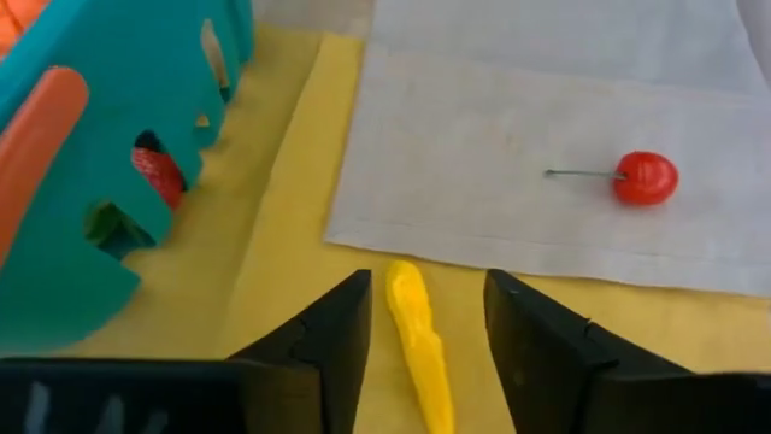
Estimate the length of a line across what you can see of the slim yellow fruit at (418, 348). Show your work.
Physical span ≈ 1.4 cm
Endpoints: (405, 352), (441, 342)
Span in the image = √((441 − 405)² + (352 − 342)²) = 37 px
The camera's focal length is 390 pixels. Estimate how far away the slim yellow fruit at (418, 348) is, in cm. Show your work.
Distance from the camera = focal length × physical span ÷ span in the image = 390 × 1.4 ÷ 37 = 14.8 cm
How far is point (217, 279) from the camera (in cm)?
15.9
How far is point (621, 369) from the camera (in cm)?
5.7
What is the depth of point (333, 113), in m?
0.198
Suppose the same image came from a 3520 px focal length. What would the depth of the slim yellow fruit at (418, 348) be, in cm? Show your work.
Distance from the camera = focal length × physical span ÷ span in the image = 3520 × 1.4 ÷ 37 = 133.2 cm
